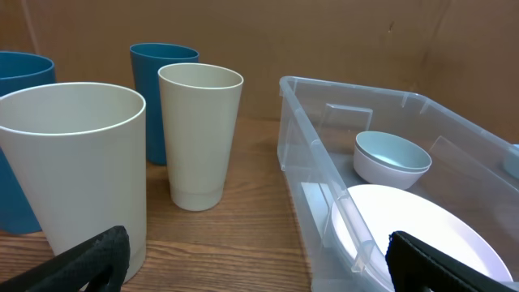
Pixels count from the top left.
How far does the TCP still need to travel forward to reach the level of the dark blue cup at (152, 57)? Use cm. A rough figure will do.

26 cm.

For alignment with the dark blue cup at (152, 57), is a rightward move of the end effector required?

No.

